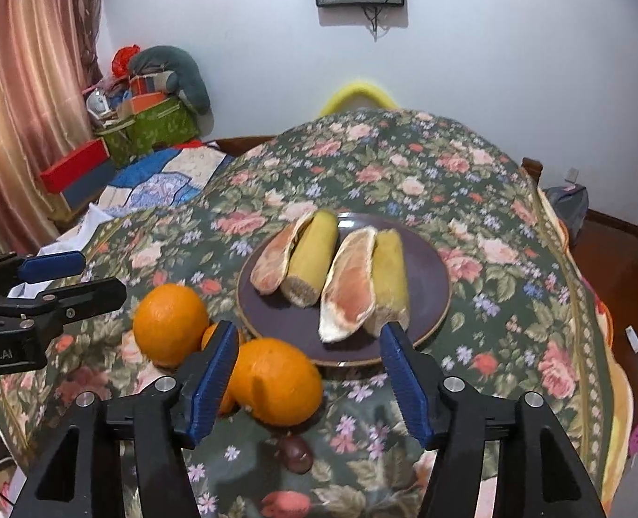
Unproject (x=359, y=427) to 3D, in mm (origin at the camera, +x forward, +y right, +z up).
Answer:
(168, 28, -112)

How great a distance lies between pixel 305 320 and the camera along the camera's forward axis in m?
0.239

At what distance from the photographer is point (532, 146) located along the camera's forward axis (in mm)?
1135

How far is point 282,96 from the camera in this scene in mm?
1356

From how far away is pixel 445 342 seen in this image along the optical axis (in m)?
0.212

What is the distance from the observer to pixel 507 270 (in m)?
0.264

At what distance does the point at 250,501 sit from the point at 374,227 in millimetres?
282

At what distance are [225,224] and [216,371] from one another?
11.79 inches

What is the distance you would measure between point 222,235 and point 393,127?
41.1 centimetres

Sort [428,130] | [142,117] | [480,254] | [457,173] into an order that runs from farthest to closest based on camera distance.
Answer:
[142,117], [428,130], [457,173], [480,254]

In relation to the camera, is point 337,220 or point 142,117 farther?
point 142,117

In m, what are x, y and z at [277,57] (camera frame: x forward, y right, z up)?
(1.205, -0.202, 1.029)

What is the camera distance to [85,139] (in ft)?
3.857

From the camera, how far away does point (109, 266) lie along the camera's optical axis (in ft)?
1.112

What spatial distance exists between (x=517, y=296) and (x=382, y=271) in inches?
6.15

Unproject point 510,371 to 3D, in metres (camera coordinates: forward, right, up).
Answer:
(0.191, 0.162, -0.094)

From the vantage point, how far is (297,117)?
1.423 meters

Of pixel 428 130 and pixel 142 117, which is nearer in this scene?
pixel 428 130

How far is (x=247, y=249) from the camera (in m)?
0.309

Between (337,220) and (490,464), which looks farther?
(337,220)

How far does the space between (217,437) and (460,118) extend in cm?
152.8

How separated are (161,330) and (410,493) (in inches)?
7.86

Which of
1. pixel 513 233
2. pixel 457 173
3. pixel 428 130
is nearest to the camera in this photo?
pixel 513 233
